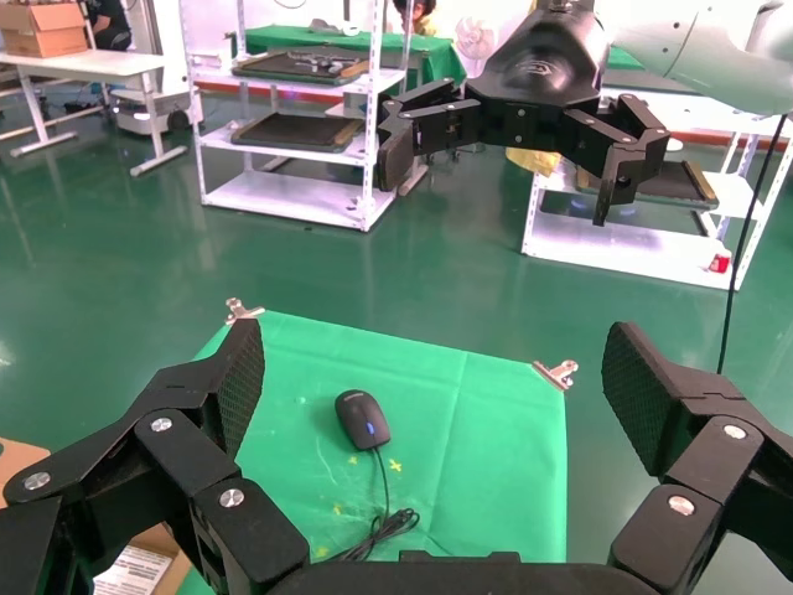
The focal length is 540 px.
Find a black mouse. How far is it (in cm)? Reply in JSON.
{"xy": [361, 414], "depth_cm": 73.7}
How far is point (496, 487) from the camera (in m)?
0.691
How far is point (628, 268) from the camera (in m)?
2.351
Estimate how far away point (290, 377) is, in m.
0.836
